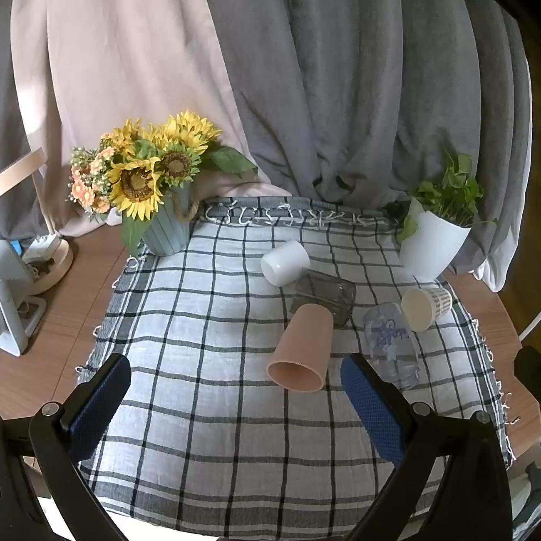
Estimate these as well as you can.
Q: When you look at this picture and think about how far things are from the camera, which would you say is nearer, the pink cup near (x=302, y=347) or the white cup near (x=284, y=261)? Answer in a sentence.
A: The pink cup is nearer.
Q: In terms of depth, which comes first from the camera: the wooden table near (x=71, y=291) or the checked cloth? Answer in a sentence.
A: I'd say the checked cloth.
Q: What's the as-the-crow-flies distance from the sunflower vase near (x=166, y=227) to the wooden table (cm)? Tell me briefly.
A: Roughly 25.2 cm.
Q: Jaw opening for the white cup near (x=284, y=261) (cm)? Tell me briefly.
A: Close to 8.3 cm.
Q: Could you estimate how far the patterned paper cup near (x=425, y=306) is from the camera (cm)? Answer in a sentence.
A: It's about 32.4 cm away.
